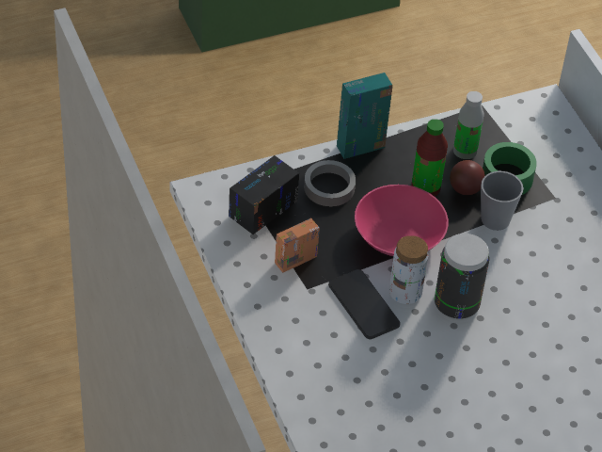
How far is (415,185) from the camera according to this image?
11.103ft

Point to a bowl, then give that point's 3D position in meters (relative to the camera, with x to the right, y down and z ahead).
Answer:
[400, 217], at (0.187, -0.017, 3.352)

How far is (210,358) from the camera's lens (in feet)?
8.263

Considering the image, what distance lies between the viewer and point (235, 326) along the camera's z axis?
3.179 m

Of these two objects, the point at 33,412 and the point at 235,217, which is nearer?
the point at 235,217

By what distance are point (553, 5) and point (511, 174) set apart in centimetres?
197.4

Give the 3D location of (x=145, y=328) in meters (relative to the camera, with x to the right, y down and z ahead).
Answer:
(-0.255, 0.167, 2.917)

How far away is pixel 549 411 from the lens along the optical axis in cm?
308.0

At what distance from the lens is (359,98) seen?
10.943 ft

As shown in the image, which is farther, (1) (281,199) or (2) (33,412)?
(2) (33,412)

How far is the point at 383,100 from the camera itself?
336.7cm

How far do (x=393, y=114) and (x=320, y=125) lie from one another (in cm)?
20.7

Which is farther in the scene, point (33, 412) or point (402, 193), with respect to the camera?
point (33, 412)

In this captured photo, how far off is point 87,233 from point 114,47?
1.839 metres

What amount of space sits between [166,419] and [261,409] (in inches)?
49.38

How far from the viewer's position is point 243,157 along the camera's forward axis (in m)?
4.719

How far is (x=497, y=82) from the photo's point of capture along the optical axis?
4.958 metres

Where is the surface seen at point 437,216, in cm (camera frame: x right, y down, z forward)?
(25.5, -1.8, 332.2)
